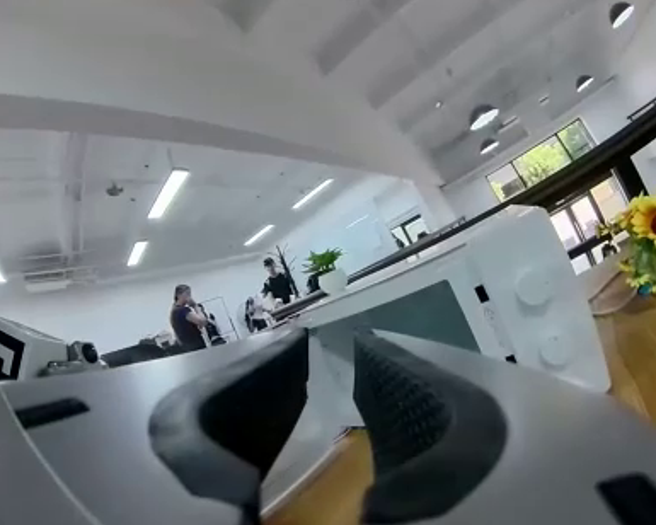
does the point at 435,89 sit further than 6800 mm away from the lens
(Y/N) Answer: N.
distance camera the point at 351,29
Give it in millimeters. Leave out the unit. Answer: 2328
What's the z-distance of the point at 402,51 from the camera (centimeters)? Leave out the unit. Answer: 287.5
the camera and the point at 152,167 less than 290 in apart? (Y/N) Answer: Y.
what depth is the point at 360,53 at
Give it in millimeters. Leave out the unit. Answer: 2718
